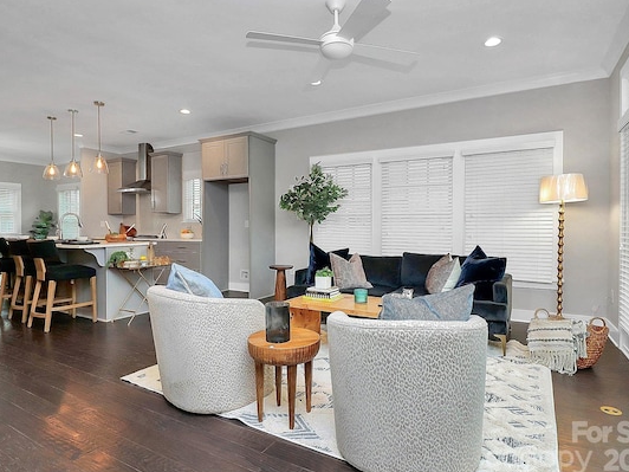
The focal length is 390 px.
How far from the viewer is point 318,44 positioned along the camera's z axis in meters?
2.89

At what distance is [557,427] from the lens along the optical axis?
2214mm

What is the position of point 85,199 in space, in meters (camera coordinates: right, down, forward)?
(-4.83, -0.77, 8.22)

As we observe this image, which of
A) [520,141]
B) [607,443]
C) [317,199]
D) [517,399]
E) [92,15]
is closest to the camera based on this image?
[607,443]

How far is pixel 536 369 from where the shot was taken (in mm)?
3066

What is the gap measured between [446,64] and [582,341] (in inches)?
114

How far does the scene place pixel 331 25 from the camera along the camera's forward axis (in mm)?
3288

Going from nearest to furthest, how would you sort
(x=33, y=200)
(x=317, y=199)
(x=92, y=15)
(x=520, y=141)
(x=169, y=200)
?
(x=92, y=15) → (x=520, y=141) → (x=317, y=199) → (x=169, y=200) → (x=33, y=200)

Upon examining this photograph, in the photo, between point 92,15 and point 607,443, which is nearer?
point 607,443

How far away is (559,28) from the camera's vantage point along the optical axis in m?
3.33

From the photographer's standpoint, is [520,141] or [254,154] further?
[254,154]

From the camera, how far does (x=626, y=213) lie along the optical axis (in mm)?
3504

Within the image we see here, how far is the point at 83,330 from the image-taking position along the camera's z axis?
4.35m

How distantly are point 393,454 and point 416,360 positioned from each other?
1.54ft

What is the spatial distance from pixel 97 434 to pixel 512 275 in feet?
14.5

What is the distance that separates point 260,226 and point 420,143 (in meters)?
2.69

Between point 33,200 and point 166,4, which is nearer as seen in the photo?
point 166,4

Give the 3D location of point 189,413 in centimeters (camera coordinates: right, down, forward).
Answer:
(-78, 111, 242)

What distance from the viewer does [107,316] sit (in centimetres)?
479

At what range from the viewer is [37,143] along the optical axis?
7.72m

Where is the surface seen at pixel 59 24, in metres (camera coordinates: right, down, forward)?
(-2.10, -1.75, 3.22)

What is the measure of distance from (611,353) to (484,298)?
1.23 meters

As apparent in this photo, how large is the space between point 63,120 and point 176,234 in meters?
2.60
